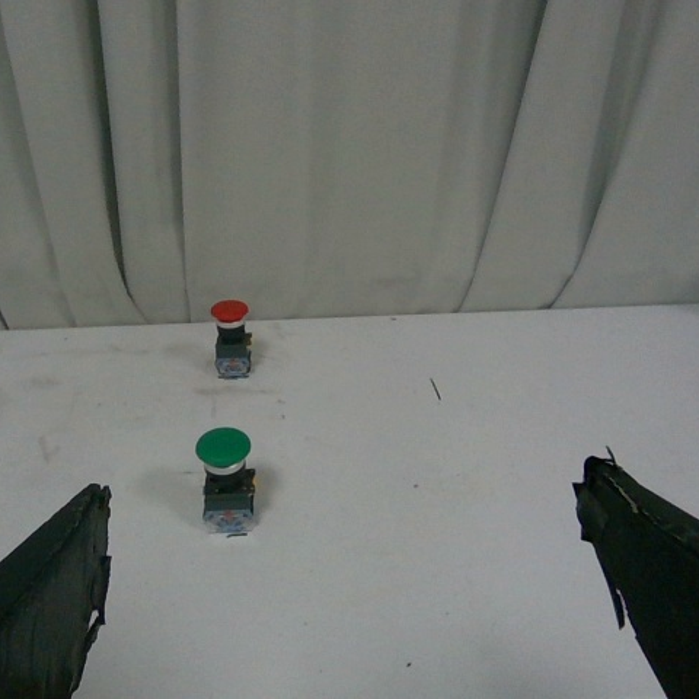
Q1. Please find the distance between the green button at column 222, row 447 and the gripper's fingertips.
Options: 58.6 centimetres | 15.6 centimetres | 8.0 centimetres | 30.2 centimetres
A1. 30.2 centimetres

